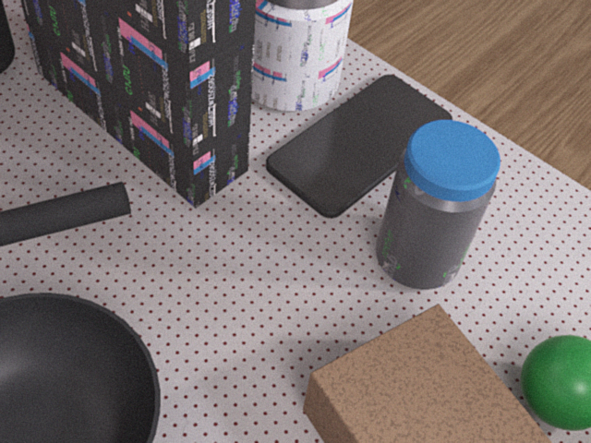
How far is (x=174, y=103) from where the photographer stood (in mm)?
509

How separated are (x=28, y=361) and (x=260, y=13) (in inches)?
11.41

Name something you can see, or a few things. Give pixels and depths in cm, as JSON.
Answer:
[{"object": "ball", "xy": [560, 382], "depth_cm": 46.1}, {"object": "phone", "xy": [353, 146], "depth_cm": 61.9}, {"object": "jar", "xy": [437, 203], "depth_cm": 47.5}]

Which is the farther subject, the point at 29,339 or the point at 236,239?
the point at 236,239

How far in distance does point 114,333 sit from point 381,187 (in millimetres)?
239

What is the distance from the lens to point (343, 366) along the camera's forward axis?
1.488 ft

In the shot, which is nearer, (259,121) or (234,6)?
(234,6)

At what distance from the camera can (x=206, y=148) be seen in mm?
539

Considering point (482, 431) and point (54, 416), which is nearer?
point (482, 431)

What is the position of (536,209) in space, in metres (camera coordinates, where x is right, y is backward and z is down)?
(0.185, -0.606, -0.009)

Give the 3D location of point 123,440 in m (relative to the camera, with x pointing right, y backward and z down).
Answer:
(-0.100, -0.458, 0.128)

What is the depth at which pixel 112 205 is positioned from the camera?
490 mm

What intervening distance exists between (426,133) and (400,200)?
4.5cm

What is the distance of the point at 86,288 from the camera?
0.533 meters

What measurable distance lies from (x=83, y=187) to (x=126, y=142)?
0.048 meters

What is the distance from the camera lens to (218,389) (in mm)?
497

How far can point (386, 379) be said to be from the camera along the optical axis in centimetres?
45.1

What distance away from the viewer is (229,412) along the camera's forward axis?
0.488 m
